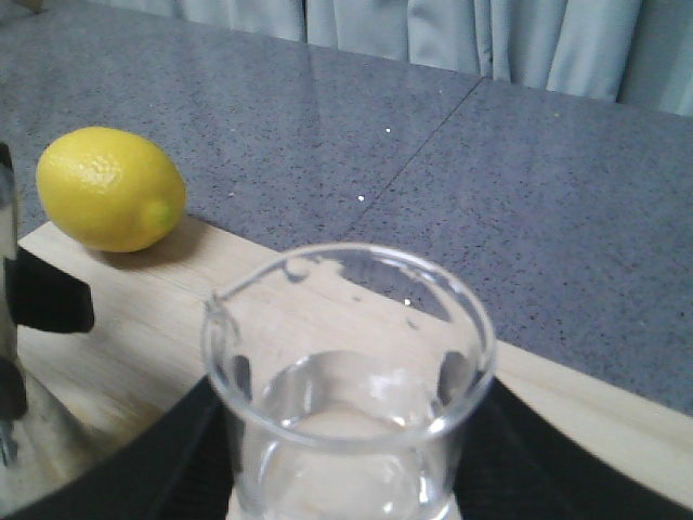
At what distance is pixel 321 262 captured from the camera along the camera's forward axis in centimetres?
10.3

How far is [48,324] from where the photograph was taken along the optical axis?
0.569 ft

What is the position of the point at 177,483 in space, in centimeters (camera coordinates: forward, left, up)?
(6.9, 2.2, -3.0)

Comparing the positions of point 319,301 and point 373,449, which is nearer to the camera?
point 373,449

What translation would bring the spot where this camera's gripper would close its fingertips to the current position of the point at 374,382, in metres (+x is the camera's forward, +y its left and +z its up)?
(0.003, -0.005, 0.001)

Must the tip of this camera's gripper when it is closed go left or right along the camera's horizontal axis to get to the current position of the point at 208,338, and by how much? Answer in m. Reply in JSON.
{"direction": "left", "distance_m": 0.026}

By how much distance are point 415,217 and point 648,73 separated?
0.268m

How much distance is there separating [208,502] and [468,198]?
31.1 centimetres

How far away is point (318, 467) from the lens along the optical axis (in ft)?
0.298

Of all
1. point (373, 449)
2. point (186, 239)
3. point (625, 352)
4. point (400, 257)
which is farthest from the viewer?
point (186, 239)

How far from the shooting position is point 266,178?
1.281 feet

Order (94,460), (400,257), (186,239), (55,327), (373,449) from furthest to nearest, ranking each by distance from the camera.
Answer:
1. (186,239)
2. (94,460)
3. (55,327)
4. (400,257)
5. (373,449)

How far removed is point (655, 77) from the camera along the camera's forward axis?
0.456 metres

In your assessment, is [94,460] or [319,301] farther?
[94,460]

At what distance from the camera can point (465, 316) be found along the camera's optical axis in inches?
7.62

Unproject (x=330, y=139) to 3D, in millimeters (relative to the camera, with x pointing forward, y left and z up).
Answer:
(432, 16, 89)

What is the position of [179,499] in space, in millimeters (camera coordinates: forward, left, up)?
(69, 22, -32)

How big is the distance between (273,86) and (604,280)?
0.345 metres

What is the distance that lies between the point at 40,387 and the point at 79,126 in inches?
13.26

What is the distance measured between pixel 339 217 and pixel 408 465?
0.266 metres

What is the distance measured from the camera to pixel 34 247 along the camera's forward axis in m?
0.307

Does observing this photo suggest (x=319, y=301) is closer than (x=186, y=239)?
Yes

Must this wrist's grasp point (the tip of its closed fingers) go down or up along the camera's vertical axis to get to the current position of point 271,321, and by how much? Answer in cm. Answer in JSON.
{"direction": "up", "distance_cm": 1.8}

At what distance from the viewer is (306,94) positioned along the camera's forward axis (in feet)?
1.617

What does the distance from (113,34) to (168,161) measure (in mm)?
432

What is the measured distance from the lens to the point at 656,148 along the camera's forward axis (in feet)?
1.342

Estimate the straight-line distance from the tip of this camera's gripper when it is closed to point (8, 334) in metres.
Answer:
0.105
